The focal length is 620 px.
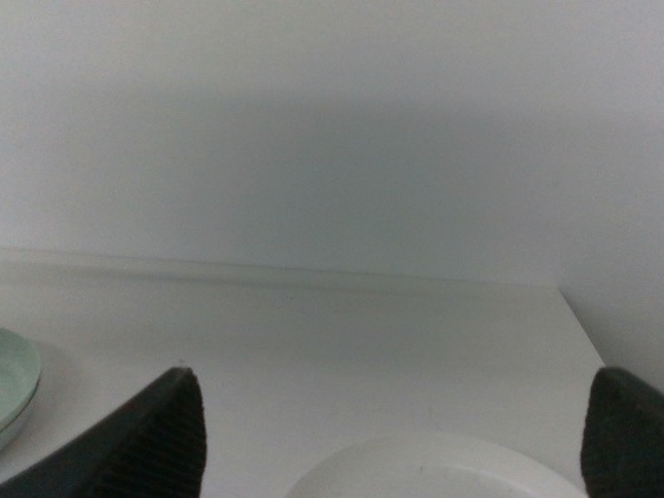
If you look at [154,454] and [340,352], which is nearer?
[154,454]

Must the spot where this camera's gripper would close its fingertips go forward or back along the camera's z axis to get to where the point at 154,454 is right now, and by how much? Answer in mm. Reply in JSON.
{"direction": "back", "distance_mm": 23}

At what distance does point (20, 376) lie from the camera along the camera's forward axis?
45.2 cm

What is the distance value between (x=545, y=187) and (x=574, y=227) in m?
0.056

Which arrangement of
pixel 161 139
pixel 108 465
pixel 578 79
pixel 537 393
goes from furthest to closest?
pixel 161 139 → pixel 578 79 → pixel 537 393 → pixel 108 465

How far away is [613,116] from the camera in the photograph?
0.598 m

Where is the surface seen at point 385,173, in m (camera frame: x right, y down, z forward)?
(0.054, -0.077, 0.633)

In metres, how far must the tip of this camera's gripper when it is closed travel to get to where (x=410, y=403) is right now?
0.353

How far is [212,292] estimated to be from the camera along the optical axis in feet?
1.983

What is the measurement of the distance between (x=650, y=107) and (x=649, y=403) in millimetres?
581

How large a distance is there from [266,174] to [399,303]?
0.188 m

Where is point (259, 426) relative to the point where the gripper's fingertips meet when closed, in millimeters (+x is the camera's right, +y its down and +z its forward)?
(-61, 87, 304)

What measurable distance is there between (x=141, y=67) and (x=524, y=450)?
475mm

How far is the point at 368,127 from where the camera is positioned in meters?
0.616

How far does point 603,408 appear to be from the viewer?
0.108m

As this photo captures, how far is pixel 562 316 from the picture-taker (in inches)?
23.84

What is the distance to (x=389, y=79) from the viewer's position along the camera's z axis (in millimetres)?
597

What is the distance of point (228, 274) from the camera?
644 millimetres

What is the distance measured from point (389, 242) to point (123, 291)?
0.877 feet

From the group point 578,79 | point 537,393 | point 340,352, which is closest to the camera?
point 537,393

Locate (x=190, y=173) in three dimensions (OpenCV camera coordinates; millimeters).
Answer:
(-144, -77, 646)

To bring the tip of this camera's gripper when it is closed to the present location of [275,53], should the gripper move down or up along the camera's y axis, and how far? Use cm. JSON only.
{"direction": "up", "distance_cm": 21.5}

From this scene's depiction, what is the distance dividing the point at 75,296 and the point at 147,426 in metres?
0.530

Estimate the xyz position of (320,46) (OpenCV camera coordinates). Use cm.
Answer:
(-1.1, -19.0, 58.9)

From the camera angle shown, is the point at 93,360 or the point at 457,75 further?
the point at 457,75

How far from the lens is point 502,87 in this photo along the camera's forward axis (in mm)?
594

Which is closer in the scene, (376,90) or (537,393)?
(537,393)
